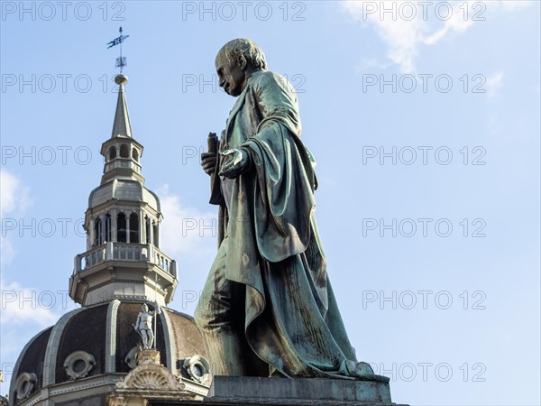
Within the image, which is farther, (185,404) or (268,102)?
(268,102)

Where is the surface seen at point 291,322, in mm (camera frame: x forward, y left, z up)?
(10984, -159, -896)

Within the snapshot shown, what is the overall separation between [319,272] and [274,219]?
568 mm

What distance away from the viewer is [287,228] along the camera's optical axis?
11195mm

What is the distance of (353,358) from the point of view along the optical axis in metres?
11.0

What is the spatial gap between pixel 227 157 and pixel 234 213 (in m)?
0.44

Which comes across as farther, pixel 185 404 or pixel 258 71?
pixel 258 71

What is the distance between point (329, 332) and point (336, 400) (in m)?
0.77

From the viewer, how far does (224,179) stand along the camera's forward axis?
464 inches

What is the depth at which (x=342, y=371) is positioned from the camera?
35.0 feet

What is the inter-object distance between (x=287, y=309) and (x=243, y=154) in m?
1.26

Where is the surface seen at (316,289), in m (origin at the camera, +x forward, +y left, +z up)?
(11.27, -0.35, -0.66)

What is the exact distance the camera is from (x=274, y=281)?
11.1 meters

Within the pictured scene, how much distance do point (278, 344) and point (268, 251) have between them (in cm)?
72

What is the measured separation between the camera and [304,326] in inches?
433

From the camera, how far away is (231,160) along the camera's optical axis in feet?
37.0

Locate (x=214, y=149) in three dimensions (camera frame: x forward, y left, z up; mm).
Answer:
(12227, 470, 448)

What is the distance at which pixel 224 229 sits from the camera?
11844 mm

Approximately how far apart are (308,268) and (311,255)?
0.54ft

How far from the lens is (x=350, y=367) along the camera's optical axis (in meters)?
10.7
